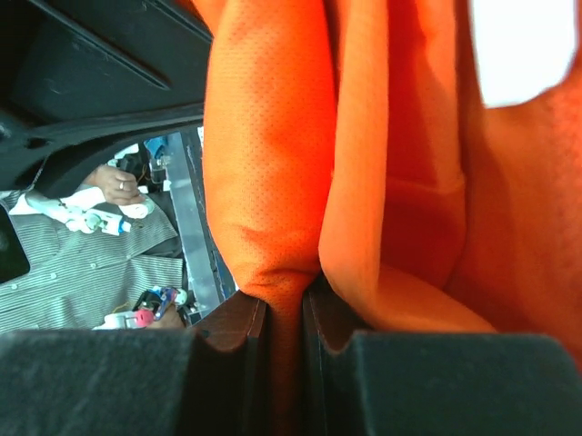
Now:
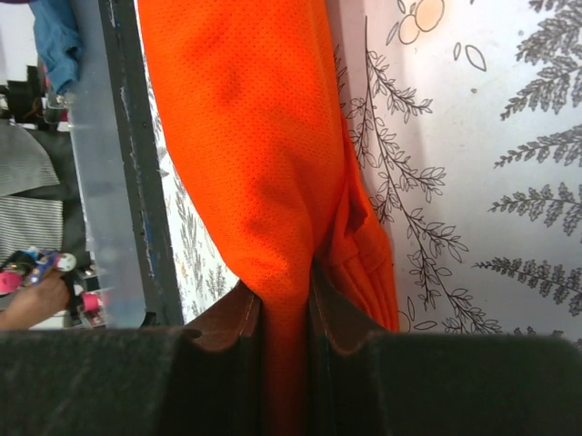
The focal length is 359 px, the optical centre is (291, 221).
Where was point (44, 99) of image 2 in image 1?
[150, 164]
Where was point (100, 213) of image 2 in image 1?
[193, 256]
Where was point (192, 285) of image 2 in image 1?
hidden
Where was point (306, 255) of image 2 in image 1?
moved
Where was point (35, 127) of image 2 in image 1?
[147, 190]
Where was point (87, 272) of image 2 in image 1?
[192, 309]
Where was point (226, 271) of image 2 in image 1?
hidden
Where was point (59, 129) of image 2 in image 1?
[164, 189]
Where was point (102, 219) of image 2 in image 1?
[195, 260]
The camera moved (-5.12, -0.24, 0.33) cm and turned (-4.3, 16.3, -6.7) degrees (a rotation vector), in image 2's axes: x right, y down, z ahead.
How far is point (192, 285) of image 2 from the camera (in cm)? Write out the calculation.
Same point in image 1: hidden, so can't triangulate
Depth ≈ 30.2 cm
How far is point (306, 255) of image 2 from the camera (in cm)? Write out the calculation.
Same point in image 1: it moved, so can't triangulate
Depth ≈ 10.8 cm
